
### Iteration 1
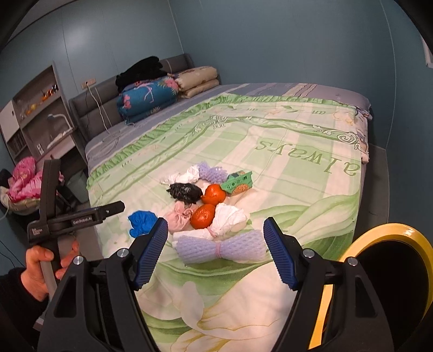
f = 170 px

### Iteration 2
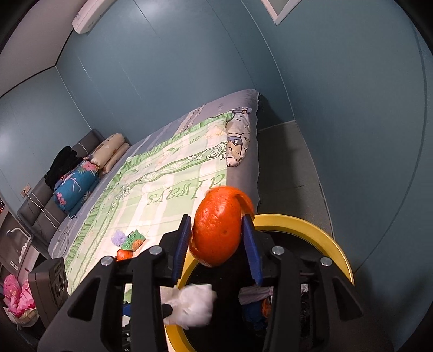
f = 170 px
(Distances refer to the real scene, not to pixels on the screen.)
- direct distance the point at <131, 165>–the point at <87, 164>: 0.828 meters.
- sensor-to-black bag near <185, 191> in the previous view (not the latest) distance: 0.354 meters.
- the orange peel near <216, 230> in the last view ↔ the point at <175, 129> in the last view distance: 1.433 meters.
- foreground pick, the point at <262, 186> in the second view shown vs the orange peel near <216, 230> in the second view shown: The orange peel near <216, 230> in the second view shown.
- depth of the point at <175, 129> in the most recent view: 1.418 meters.
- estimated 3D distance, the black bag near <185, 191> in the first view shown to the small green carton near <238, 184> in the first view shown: 0.118 meters.
